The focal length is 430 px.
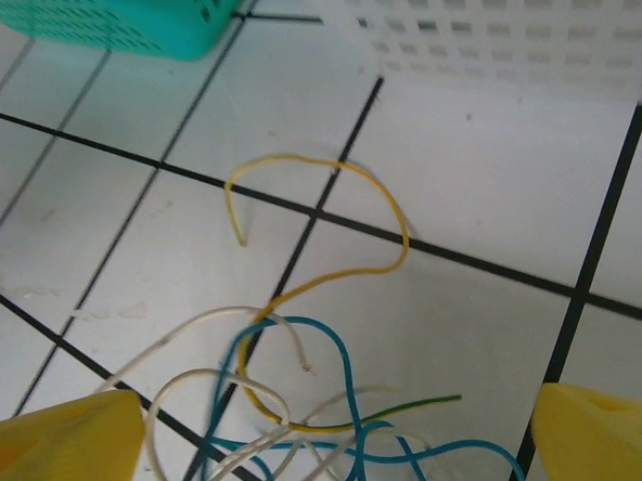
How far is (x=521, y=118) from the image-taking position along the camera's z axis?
0.161m

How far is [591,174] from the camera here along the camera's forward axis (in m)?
0.143

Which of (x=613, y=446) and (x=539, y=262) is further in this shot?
(x=539, y=262)

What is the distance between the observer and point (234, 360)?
0.548 feet

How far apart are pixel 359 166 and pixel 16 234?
209mm

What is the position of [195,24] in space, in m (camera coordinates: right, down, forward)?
(-0.065, -0.112, 0.225)

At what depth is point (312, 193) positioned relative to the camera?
18.3cm

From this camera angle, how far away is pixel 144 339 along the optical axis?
18.8 cm

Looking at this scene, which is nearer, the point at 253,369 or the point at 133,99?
the point at 253,369

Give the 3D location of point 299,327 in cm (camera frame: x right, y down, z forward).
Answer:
(-0.8, 3.3, 16.2)

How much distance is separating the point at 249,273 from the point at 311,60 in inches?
4.38

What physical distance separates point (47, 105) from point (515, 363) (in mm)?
321

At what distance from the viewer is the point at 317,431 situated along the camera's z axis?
145 millimetres

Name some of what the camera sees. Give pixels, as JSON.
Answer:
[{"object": "blue cord", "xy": [347, 367]}]

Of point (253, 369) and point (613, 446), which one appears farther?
point (253, 369)

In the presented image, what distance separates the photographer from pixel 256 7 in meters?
0.246

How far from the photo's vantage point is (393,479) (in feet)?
0.430

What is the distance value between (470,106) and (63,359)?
0.214 meters
